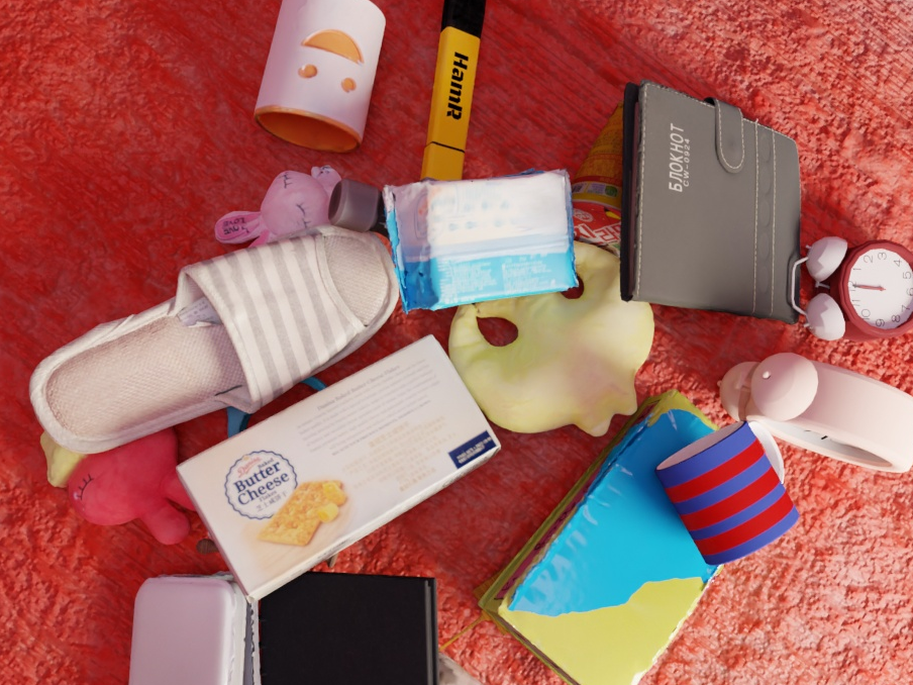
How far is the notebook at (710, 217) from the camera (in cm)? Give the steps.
Opposite edges: (713, 98), (713, 311)
Physical size across the view ≈ 16.7 cm
Size in pixels = 311 − 98 = 213 px
Focal length ≈ 930 px
Distance = focal length × physical size / size in pixels = 930 × 16.7 / 213 = 72.9 cm
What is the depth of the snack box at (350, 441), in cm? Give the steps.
Opposite edges: (209, 535), (467, 388)
Physical size across the view ≈ 21.9 cm
Size in pixels = √((467 − 209)² + (535 − 388)²) = 297 px
Distance = focal length × physical size / size in pixels = 930 × 21.9 / 297 = 68.6 cm
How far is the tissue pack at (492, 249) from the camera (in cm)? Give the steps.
Opposite edges: (391, 248), (573, 232)
Physical size across the view ≈ 13.3 cm
Size in pixels = √((573 − 391)² + (248 − 232)²) = 183 px
Distance = focal length × physical size / size in pixels = 930 × 13.3 / 183 = 67.6 cm
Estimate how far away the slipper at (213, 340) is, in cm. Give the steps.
Opposite edges: (30, 401), (397, 278)
Physical size across the view ≈ 28.3 cm
Size in pixels = √((397 − 30)² + (401 − 278)²) = 387 px
Distance = focal length × physical size / size in pixels = 930 × 28.3 / 387 = 68.0 cm
